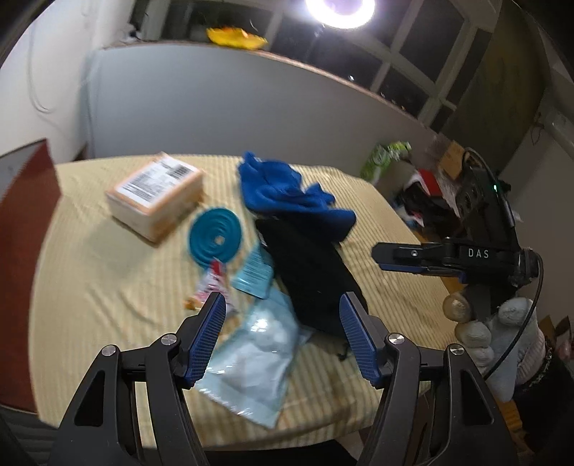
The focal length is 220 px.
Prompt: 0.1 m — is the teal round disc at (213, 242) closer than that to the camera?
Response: no

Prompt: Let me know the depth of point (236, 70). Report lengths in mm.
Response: approx. 497 mm

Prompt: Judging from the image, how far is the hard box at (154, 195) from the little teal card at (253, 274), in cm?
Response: approx. 13.8 cm

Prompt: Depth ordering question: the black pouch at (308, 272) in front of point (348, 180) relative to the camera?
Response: yes

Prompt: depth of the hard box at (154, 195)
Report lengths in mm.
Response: approx. 206 mm

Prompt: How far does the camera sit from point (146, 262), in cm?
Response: approx. 20.2 cm

